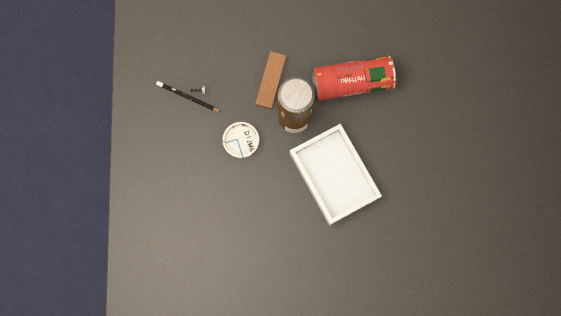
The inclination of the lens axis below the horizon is 79°.
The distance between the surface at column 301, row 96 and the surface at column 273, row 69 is 15.4 cm.
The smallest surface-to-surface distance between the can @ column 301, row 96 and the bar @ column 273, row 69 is 1.3 cm.
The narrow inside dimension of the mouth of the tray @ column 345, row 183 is 7.9 cm.
